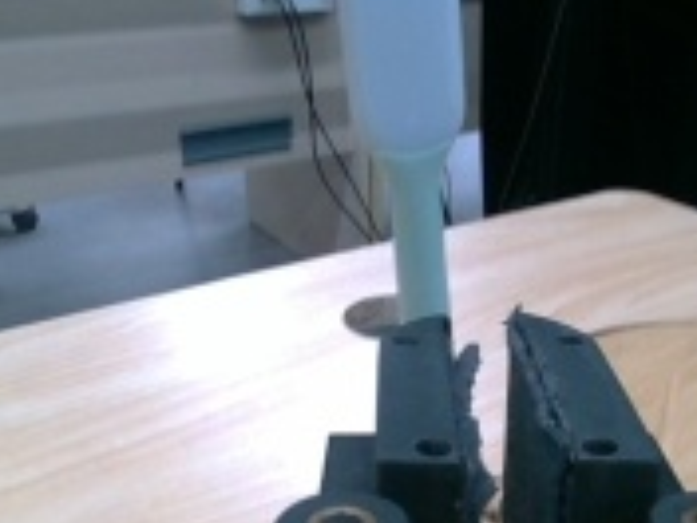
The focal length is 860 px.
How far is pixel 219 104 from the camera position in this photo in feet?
5.014

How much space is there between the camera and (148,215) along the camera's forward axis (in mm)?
2274

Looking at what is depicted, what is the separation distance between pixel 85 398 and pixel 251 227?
6.099 feet

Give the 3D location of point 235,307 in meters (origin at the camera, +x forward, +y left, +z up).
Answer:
(0.427, 0.055, -0.023)

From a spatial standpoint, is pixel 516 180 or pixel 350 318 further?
pixel 516 180

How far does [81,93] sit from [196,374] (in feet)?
3.753

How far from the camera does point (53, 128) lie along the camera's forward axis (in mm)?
1409

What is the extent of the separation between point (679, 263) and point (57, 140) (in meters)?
1.164

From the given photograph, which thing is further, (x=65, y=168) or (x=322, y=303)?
(x=65, y=168)

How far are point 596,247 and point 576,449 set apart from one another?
437mm

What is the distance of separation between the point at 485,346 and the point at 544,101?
1179 millimetres

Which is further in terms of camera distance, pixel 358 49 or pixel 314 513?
pixel 358 49

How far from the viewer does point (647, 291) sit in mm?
436

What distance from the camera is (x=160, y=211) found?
229.6 centimetres

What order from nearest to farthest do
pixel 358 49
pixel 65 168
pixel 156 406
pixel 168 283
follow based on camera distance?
pixel 358 49
pixel 156 406
pixel 65 168
pixel 168 283

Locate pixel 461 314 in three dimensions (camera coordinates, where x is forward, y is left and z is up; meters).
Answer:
(0.416, -0.055, -0.026)

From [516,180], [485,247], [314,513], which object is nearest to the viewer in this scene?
[314,513]

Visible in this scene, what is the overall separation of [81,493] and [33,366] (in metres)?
0.099

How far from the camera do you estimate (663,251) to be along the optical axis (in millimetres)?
485

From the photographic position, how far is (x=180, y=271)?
1960 millimetres

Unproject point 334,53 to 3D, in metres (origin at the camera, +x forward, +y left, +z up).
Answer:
(1.600, 0.023, 0.372)

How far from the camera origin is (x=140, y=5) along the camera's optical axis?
140.2 cm

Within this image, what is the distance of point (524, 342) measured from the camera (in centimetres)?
10.3
